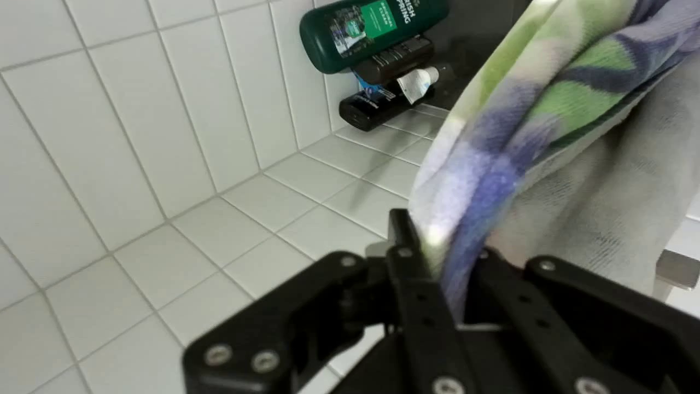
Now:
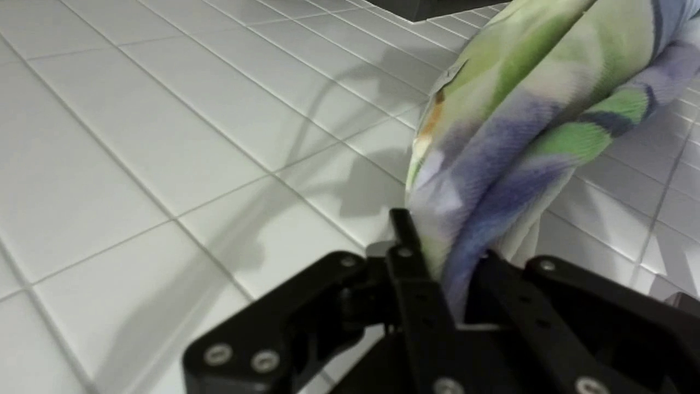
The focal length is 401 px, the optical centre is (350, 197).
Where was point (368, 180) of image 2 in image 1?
hidden
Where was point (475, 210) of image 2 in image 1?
moved
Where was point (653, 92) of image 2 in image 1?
moved
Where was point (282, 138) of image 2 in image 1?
hidden
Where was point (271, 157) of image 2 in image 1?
hidden
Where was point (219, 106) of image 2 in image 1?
hidden
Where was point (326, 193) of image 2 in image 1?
hidden
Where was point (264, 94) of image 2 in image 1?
hidden
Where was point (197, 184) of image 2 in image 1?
hidden
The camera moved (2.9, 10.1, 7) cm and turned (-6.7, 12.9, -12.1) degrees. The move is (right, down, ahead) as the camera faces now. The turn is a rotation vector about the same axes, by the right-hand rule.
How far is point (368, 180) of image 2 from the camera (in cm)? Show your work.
Match in image 1: hidden, so can't triangulate
Estimated depth ~ 33.2 cm
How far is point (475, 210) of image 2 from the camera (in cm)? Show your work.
Match in image 1: it moved, so can't triangulate
Estimated depth ~ 13.3 cm
